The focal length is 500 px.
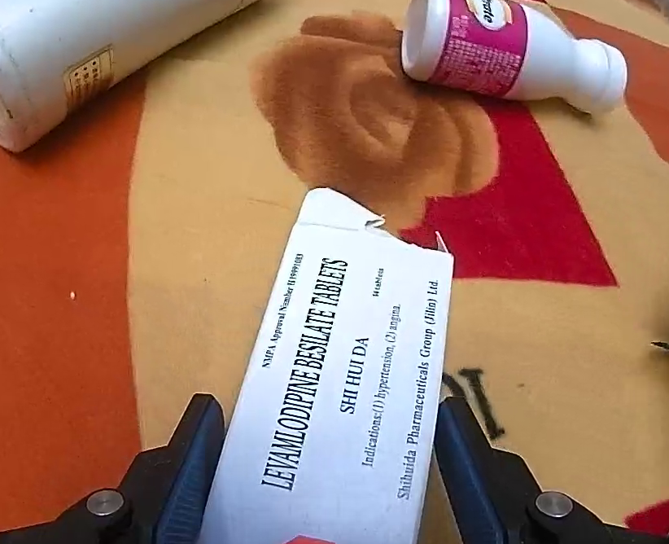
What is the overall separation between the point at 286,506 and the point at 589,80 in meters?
0.22

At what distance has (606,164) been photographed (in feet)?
0.70

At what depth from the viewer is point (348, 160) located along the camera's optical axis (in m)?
0.19

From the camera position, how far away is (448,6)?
7.27 inches

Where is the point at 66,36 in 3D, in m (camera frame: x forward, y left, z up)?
(0.143, 0.093, 0.083)

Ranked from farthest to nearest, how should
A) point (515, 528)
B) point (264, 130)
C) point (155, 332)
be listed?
point (264, 130)
point (155, 332)
point (515, 528)

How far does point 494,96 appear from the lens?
22.6 cm

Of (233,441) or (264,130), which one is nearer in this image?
(233,441)

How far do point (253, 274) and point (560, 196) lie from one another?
132mm

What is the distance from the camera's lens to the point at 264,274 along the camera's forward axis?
6.20 inches

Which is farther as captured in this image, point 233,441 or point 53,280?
point 53,280

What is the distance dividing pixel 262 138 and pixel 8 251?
0.342 feet

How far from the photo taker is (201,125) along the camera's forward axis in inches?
7.42

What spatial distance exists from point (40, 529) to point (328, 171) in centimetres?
15.0

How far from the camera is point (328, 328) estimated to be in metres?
0.12

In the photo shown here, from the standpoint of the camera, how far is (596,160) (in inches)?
8.47

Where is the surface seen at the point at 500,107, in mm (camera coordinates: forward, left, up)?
(222, -79, 79)

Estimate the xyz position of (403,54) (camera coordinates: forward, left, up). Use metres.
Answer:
(0.221, -0.033, 0.103)

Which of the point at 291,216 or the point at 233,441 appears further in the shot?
the point at 291,216

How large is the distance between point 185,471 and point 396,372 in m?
0.05

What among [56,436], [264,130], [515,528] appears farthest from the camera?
[264,130]

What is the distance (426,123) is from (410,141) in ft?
0.05

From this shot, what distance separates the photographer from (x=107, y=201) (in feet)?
0.54
